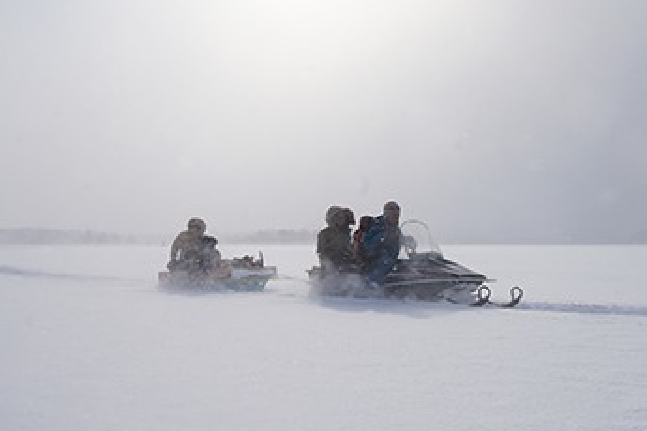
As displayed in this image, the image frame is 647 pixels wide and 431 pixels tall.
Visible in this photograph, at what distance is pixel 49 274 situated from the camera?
20003 millimetres

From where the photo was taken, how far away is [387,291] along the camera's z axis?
12135mm

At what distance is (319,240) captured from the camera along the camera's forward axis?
42.3ft

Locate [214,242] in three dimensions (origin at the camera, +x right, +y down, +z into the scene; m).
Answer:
(-2.49, 0.66, 14.88)

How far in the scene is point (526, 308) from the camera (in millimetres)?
10574

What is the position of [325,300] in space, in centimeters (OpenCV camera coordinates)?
(4, 165, 1210)

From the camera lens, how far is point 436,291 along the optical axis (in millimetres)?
11748

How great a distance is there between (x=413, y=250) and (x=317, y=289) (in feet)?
7.12

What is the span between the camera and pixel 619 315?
9.46m

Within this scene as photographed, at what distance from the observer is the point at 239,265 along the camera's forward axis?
1440 cm

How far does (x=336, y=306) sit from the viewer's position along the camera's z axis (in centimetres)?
1100

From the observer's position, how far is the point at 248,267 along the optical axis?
14.4 m

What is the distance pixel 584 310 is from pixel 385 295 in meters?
3.70

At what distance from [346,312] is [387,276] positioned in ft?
7.17

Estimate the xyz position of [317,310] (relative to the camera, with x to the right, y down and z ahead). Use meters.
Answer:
(-0.09, 1.57, 10.41)

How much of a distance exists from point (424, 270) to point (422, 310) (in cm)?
154
